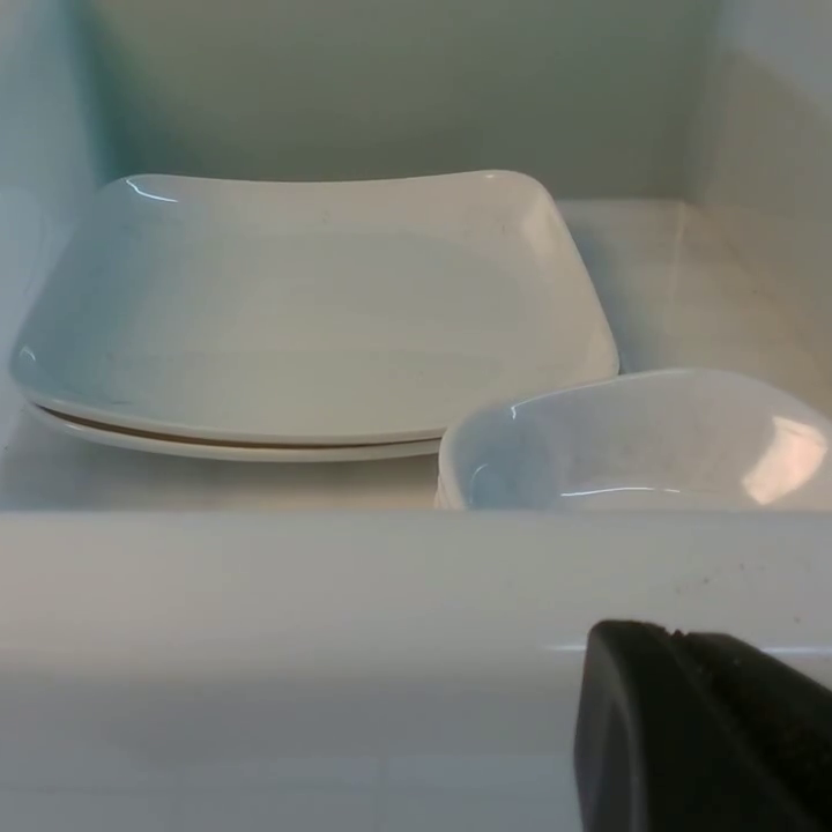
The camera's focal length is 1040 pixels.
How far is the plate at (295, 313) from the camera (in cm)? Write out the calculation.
Actual size: about 24.1 cm
Edge pixels: (31, 312), (600, 306)
Size in the image = sqrt((600 - 31)^2 + (312 - 306)^2) = 569 px
Depth = focal length * actual size / size in the image = 1040 * 24.1 / 569 = 44.0 cm
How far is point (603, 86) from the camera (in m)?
0.556
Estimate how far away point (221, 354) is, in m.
0.446
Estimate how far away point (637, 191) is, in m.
0.588
